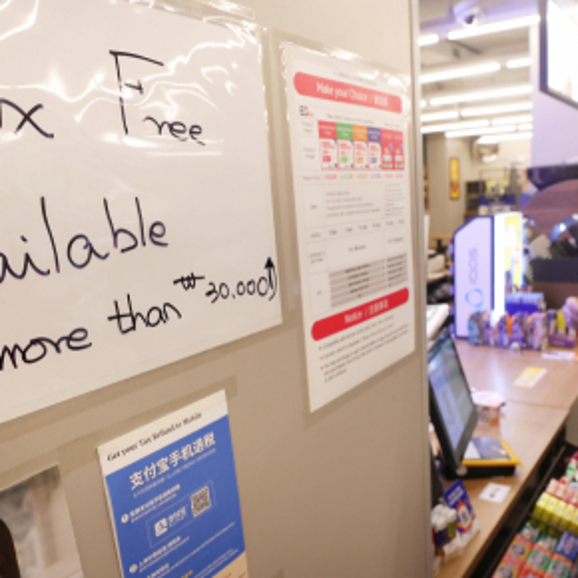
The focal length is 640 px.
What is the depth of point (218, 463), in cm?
48.4
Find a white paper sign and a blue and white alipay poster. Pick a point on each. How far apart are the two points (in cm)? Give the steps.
White paper sign: at (351, 220), depth ~ 58.2 cm
Blue and white alipay poster: at (178, 537), depth ~ 46.6 cm
Gap across the image ~ 28.2 cm
Depth gap = 58.2 - 46.6 = 11.6 cm
Straight-line distance = sqrt(gap across the image**2 + depth gap**2) = sqrt(28.2**2 + 11.6**2) = 30.5 cm
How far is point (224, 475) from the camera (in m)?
0.489
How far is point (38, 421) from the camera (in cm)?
39.5
